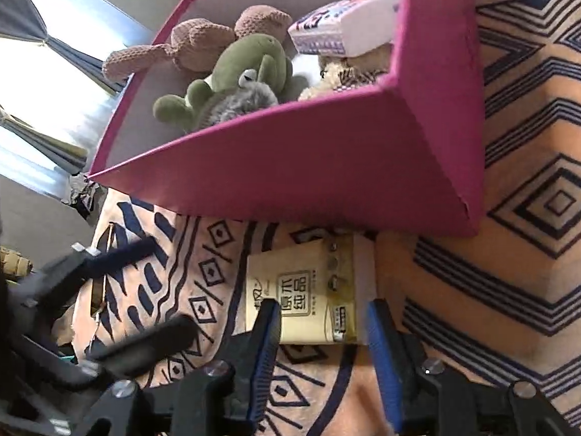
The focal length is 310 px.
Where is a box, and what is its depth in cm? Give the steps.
Position in the image: (322, 283)
Edges: (310, 242), (311, 344)
Span in pixels = √((311 − 310)² + (344 − 242)²) = 102 px
True span ≈ 5.1 cm
Depth = focal length × true span ÷ span in pixels = 310 × 5.1 ÷ 102 = 15.5 cm
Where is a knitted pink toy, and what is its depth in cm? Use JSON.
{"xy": [197, 42], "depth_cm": 21.7}
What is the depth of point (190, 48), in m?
0.236
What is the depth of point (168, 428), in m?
0.064
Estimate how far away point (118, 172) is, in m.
0.163
